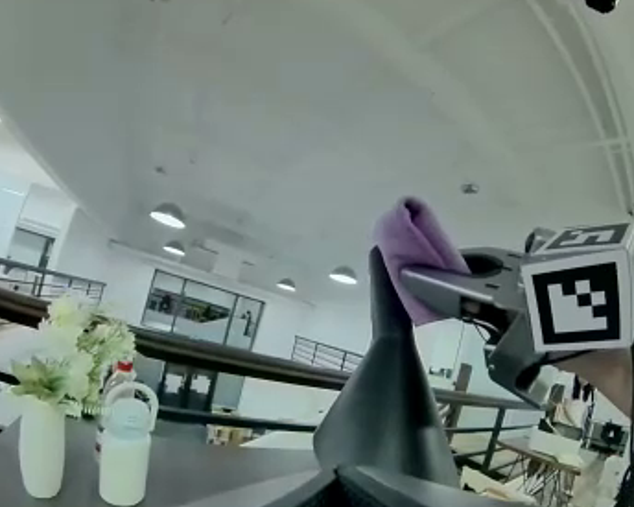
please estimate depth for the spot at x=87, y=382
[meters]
Maybe 0.303 m.
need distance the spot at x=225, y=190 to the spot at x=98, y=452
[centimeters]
I get 487.5 cm.
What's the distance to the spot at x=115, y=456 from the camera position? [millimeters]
Roughly 316 mm from the viewpoint.
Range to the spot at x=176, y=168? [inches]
Roughly 171.4 in.
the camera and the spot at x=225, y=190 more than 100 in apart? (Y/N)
Y
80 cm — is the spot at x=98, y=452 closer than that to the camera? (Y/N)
Y
